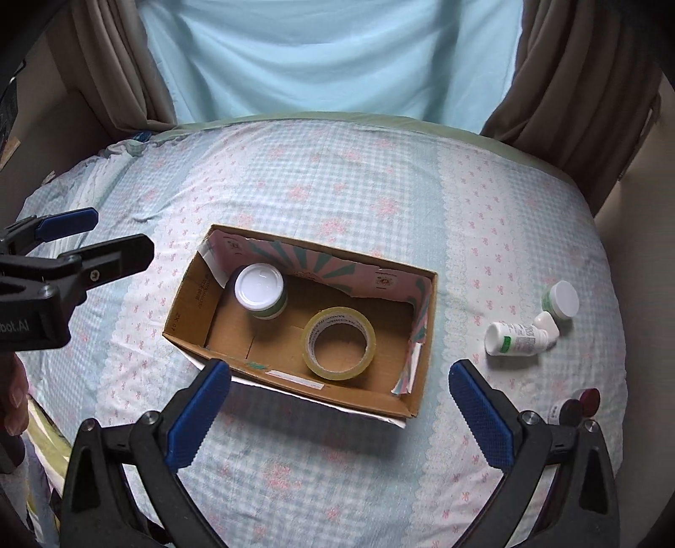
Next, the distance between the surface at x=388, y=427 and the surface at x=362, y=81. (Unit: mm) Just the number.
950
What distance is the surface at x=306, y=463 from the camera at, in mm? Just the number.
290
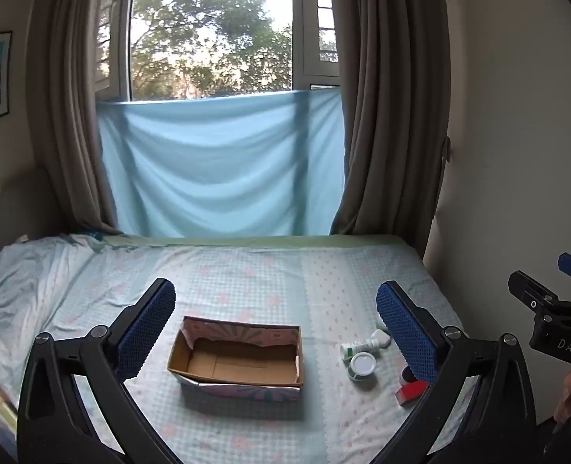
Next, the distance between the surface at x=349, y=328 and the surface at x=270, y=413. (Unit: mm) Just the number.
346
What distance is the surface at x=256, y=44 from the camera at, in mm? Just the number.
834
